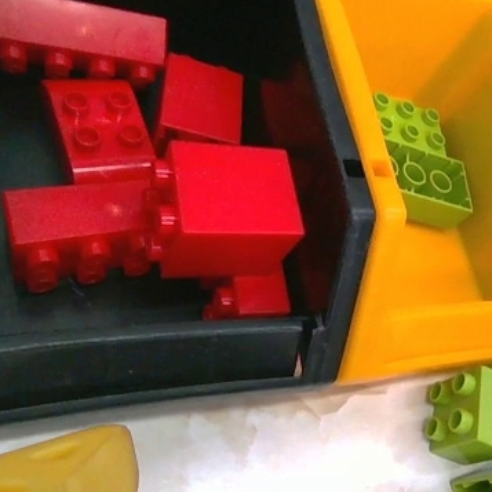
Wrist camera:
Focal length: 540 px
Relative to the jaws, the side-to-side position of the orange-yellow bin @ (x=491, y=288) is eight centimetres to the right.
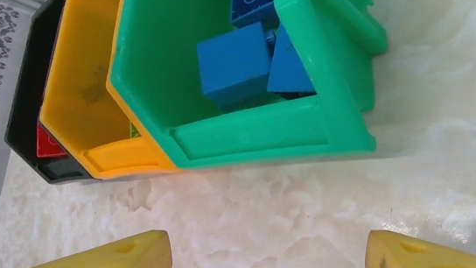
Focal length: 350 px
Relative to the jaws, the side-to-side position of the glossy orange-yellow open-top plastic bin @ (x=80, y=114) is fifteen centimetres to the left.
